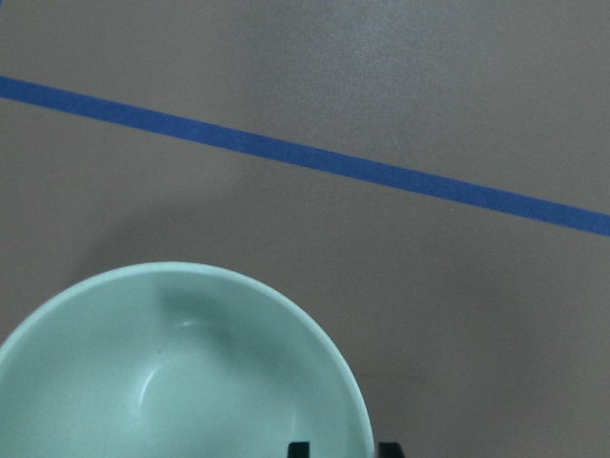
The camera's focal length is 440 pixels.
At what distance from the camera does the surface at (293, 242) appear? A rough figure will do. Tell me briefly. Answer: The distance between the lens and the surface at (293, 242) is 8 inches.
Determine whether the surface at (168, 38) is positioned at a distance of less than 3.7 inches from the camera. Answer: No.
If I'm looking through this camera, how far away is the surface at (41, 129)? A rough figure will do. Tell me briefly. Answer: The z-distance from the camera to the surface at (41, 129) is 8 inches.
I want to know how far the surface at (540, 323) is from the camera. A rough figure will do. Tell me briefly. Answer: Seen from the camera, the surface at (540, 323) lies at a depth of 8 inches.
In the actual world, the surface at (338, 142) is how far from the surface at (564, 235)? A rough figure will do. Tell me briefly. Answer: The 3D distance between the surface at (338, 142) and the surface at (564, 235) comes to 4 inches.
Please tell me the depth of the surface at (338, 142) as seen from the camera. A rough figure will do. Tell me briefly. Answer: The z-distance from the camera to the surface at (338, 142) is 8 inches.
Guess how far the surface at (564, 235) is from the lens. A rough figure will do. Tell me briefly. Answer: Seen from the camera, the surface at (564, 235) lies at a depth of 8 inches.
